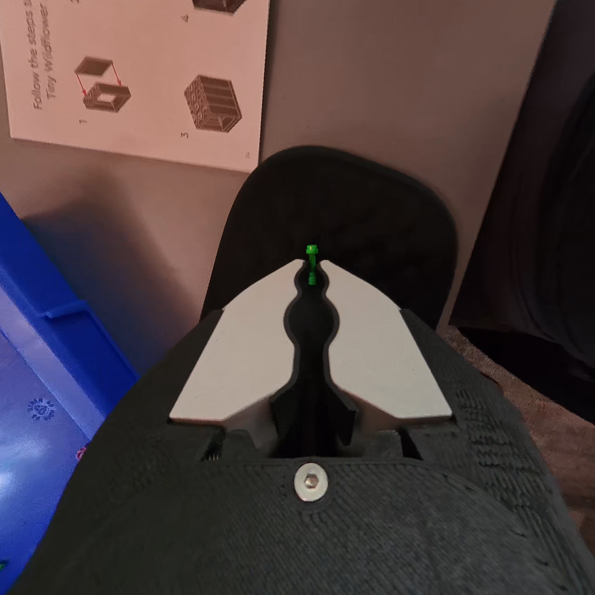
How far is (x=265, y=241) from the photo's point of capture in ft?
0.48

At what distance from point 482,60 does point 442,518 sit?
20.2cm

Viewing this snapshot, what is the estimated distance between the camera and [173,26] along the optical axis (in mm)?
135

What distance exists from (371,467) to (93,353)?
0.13 m

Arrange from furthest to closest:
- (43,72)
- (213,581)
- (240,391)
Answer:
(43,72)
(240,391)
(213,581)

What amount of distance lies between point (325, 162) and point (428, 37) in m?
0.09

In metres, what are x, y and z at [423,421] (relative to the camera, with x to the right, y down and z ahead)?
(0.028, 0.027, 0.062)

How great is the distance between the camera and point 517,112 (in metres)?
0.15

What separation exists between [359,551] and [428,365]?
44mm

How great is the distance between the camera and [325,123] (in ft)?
0.48

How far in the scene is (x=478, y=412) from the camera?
0.207 feet

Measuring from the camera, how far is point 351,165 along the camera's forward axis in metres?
0.14

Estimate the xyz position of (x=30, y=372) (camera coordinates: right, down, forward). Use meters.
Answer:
(-0.149, 0.041, 0.173)

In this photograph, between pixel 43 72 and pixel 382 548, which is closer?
pixel 382 548

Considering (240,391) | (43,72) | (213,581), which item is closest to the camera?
(213,581)

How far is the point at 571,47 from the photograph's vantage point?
148 millimetres

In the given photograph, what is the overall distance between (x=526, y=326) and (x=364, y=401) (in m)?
0.24

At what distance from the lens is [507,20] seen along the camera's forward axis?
13.6 cm

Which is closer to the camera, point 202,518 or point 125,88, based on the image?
point 202,518

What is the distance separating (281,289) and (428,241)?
90 mm

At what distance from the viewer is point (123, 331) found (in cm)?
17.1

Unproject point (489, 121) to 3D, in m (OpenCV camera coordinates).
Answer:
(0.107, -0.098, 0.147)
